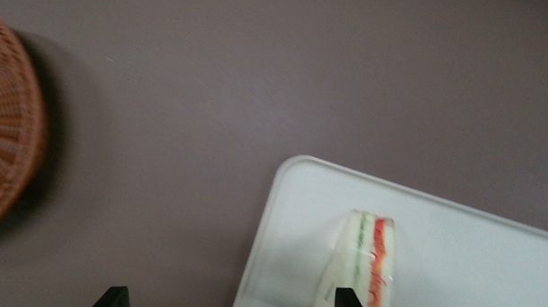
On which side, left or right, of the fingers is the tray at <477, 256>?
Right.
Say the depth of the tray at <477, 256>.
Approximately 397 mm.
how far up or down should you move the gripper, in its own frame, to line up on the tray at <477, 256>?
Down: 73 mm.
